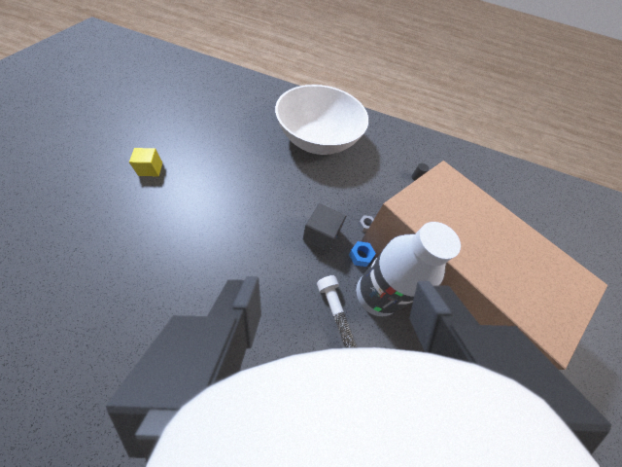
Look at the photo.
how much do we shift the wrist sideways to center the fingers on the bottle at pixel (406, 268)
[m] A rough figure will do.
0.06 metres right
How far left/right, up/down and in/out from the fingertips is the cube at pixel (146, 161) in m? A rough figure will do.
0.22 metres left, 0.03 metres up and 0.23 metres forward
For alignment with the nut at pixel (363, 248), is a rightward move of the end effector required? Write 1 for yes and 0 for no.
1
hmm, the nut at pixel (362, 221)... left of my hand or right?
Right
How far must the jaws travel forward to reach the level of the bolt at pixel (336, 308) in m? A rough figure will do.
0.12 metres
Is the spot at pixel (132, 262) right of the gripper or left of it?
Left
